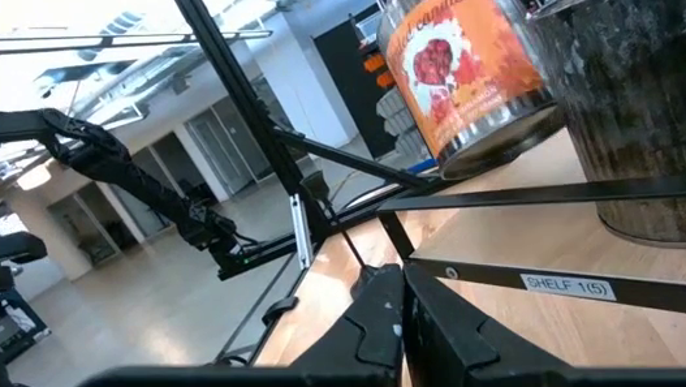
1. Which one is deeper in the image, the spot at pixel (361, 203) or the spot at pixel (393, 98)?
spot at pixel (393, 98)
2. Which of the spot at pixel (668, 269) and the spot at pixel (212, 116) is the camera farther from?
spot at pixel (212, 116)
3. please estimate depth for the spot at pixel (63, 184)
I need it in metres. Number only.
5.07
4. How far is the spot at pixel (469, 248) from me, looking through this camera in metres? Number only.
0.21
5. From the spot at pixel (212, 116), how far is the spot at pixel (361, 203) in metres? Number only.
4.80
6. What is the distance between the camera and the spot at pixel (190, 124) in metres? Number only.
5.20
7. How far from the spot at pixel (190, 124) is the spot at pixel (668, 269) in metres? Number only.
5.51
